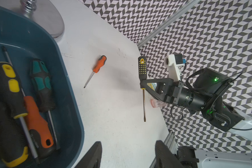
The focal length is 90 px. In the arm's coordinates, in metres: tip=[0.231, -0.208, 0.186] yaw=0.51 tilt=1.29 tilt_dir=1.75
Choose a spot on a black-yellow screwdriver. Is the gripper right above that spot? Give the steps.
Black-yellow screwdriver: pixel (142, 67)
Going straight down, the gripper lands at: (69, 153)
Offset right in the picture: about 0.104 m
Offset up in the picture: about 0.210 m
Picture right, in the arm's axes = (cos(yaw), sin(yaw)) = (cos(0.51), sin(0.51)) = (0.873, 0.488)
Picture up, in the arm's axes = (-sin(yaw), cos(yaw)) = (-0.488, 0.873)
Move = offset right * picture right + offset up * picture up = 0.104 * (0.873, 0.488) + 0.210 * (-0.488, 0.873) = (-0.012, 0.234) m
Target = tip + move = (0.231, -0.208) + (-0.012, 0.234) = (0.219, 0.026) m
Length of the move = sqrt((-0.012)^2 + 0.234^2) = 0.234 m
Lined up (within 0.02 m)? 0.234 >= 0.02, so no
